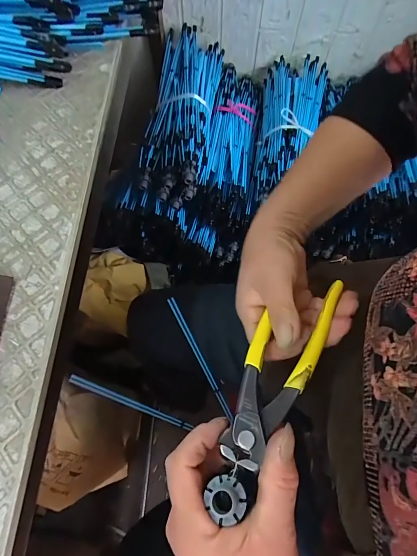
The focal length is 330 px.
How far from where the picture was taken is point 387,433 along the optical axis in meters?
0.187

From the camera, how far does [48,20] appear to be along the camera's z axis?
1.177 ft

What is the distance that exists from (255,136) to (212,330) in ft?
1.612

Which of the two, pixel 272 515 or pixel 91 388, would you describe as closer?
pixel 272 515

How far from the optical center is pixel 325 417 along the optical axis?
28.6 cm

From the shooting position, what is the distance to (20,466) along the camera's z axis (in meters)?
0.222

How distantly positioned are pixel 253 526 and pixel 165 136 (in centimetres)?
59.2

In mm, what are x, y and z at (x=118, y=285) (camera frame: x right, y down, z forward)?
(-204, 17, 746)

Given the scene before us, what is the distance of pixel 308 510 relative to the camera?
350 millimetres

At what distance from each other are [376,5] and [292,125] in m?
0.280

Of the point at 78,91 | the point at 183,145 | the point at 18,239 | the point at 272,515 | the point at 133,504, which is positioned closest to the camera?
the point at 272,515

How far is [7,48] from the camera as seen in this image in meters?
0.346

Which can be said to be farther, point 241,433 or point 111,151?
point 111,151

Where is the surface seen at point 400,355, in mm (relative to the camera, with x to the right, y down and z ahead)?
(109, 44, 187)

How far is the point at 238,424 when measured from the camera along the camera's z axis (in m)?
0.203

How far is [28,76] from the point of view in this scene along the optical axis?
0.358 metres

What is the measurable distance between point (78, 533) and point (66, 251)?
0.881m

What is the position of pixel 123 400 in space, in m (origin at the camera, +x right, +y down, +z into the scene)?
(-0.104, 0.151, 0.403)

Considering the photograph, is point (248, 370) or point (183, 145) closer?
point (248, 370)

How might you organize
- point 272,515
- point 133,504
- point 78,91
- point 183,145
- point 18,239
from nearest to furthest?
point 272,515
point 18,239
point 78,91
point 183,145
point 133,504

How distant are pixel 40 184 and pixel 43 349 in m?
0.163

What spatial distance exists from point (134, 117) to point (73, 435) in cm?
71.8

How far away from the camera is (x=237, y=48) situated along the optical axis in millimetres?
754
